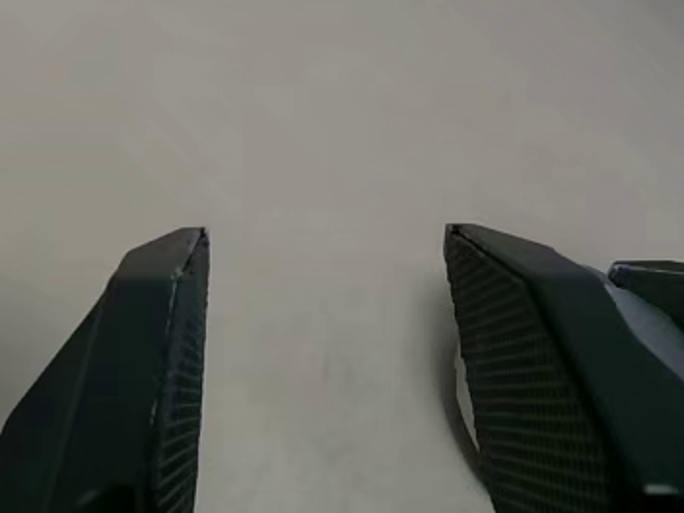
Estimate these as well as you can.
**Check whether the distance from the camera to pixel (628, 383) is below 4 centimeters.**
No

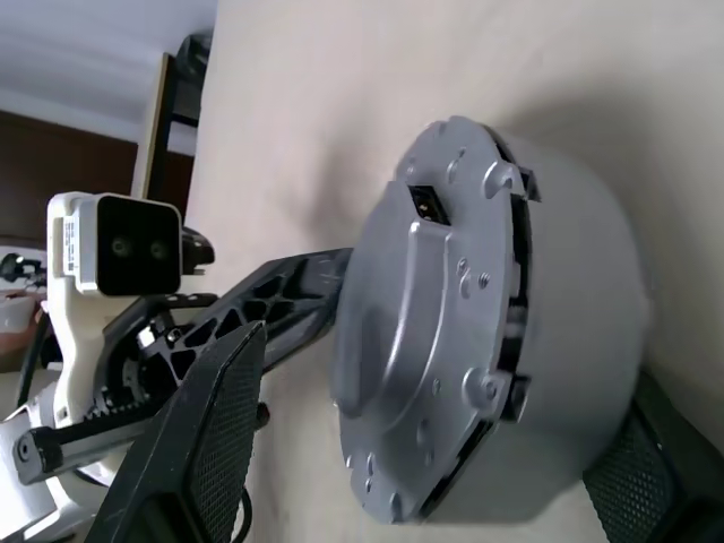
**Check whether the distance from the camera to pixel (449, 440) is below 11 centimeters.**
Yes

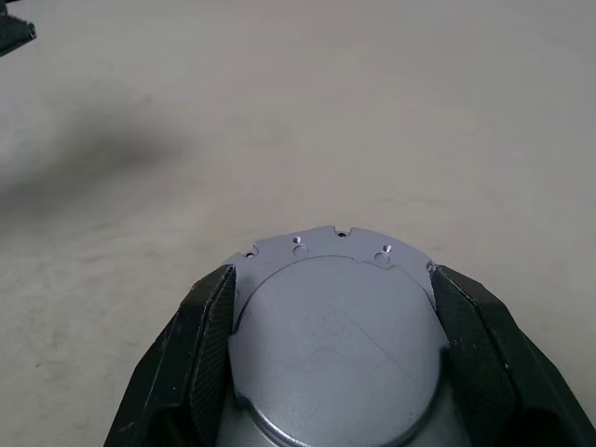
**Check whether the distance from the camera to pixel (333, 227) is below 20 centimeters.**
Yes

